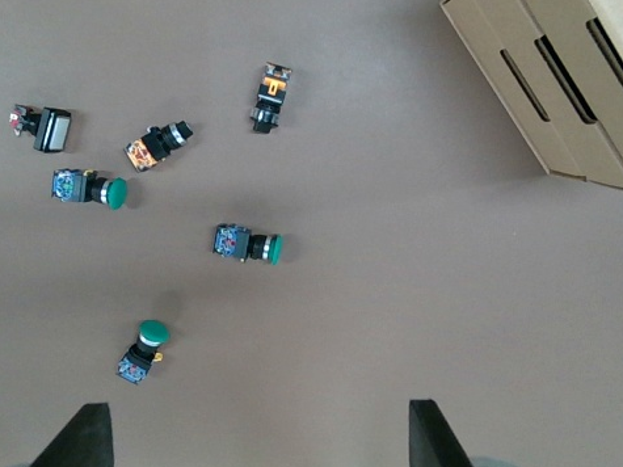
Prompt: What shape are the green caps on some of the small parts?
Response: The green caps are round.

Prompt: Would pixel (x=463, y=19) be farther from the viewpoint than pixel (x=96, y=350)? Yes or no?
Response: No.

Prompt: From this vantage point, how far off is the green push-button at (x=143, y=353)? Answer in centimetres. A rough figure will do. Just the number.
Response: 64

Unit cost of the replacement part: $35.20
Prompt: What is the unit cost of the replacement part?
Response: The replacement part has a unit cost of $35.20.

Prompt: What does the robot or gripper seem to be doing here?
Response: It seems to be getting ready to pick up small electrical parts scattered on a flat surface.

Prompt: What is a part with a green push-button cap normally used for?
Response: Switching an electrical circuit

